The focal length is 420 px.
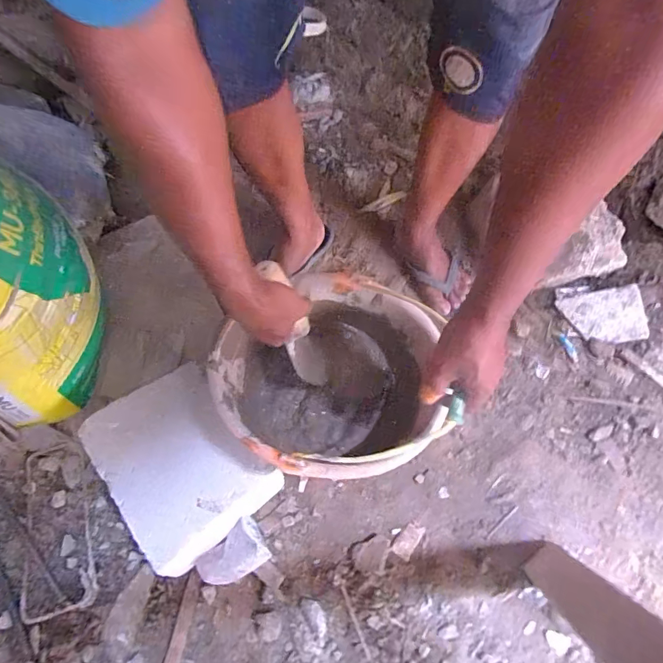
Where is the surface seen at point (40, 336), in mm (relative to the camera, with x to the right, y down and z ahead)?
(-414, 7, 592)

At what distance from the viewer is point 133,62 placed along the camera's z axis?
0.255m

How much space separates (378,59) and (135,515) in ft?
3.976

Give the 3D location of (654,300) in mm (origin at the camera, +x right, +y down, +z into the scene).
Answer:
(625, -59, 807)

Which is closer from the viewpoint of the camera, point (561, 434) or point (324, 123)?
point (561, 434)

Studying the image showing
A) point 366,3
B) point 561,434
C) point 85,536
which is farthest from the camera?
point 366,3

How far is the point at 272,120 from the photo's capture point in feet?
1.860

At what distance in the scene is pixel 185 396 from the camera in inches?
26.07

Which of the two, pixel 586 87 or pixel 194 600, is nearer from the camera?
pixel 586 87

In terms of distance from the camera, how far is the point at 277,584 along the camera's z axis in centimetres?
62.1

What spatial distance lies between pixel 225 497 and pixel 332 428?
180 mm

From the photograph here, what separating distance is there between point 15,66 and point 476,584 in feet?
6.181

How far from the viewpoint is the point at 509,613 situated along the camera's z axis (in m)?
0.586

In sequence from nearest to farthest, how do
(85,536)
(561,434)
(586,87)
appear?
(586,87)
(85,536)
(561,434)

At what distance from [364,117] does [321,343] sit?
80.1 cm

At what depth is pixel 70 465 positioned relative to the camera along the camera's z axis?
2.262 feet

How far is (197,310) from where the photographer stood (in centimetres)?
83.6

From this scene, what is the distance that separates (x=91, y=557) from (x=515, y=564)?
2.089 feet

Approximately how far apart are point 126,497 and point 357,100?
1118mm

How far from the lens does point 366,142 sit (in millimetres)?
1141

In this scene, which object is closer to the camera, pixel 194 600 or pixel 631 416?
pixel 194 600

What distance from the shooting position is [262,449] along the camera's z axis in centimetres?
48.7

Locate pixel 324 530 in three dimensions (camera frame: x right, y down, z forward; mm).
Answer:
(-11, 314, 656)
